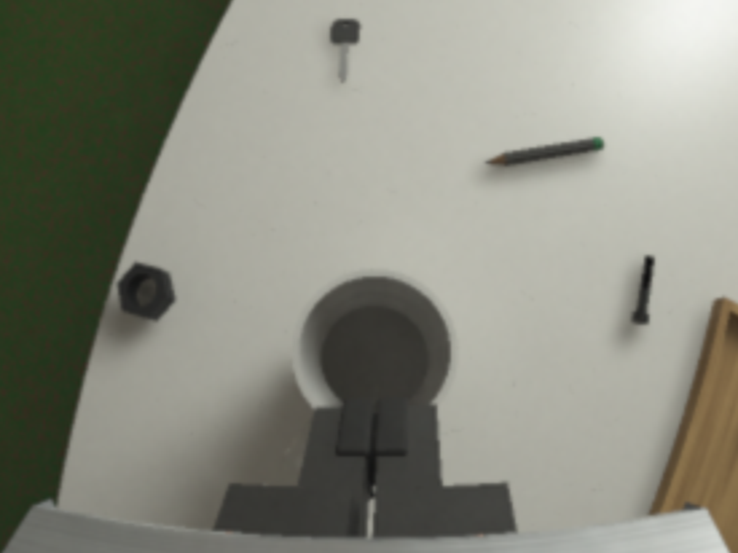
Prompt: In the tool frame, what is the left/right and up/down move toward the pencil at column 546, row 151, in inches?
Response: Translate 3.9 inches to the right and 0.5 inches up.

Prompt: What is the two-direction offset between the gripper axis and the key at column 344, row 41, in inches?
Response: Adjust 1.5 inches to the left and 3.3 inches up.

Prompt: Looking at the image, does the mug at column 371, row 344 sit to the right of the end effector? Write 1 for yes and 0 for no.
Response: 0

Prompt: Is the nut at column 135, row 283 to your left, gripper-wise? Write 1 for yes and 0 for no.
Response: 1

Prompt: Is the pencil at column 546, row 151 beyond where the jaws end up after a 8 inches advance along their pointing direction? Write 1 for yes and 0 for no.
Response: 1

